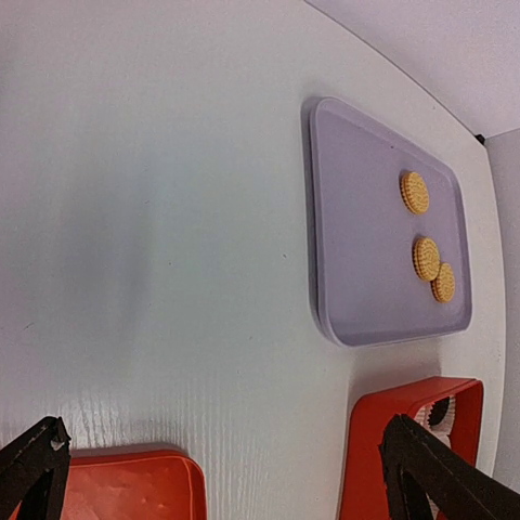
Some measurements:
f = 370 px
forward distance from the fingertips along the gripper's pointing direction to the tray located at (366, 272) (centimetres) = 21.3
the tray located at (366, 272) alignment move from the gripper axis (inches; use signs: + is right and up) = +4.9, -2.4
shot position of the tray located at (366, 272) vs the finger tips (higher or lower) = higher
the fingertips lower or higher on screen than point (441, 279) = lower
